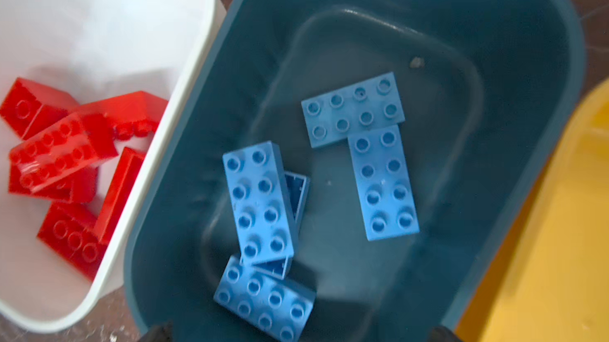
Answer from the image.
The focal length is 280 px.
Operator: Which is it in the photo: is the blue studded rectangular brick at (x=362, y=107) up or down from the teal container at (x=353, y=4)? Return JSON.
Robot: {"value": "down"}
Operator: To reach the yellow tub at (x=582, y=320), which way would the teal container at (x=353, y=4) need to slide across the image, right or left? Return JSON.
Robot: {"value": "right"}
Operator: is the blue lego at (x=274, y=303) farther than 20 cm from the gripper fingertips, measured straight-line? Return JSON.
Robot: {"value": false}
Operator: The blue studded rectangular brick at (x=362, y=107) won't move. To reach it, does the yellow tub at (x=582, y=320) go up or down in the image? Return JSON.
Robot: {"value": "up"}
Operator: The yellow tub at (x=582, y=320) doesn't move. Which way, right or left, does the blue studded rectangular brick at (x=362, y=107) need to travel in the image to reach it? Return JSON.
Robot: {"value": "right"}
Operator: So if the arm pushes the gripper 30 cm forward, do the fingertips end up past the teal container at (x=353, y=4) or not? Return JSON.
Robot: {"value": true}
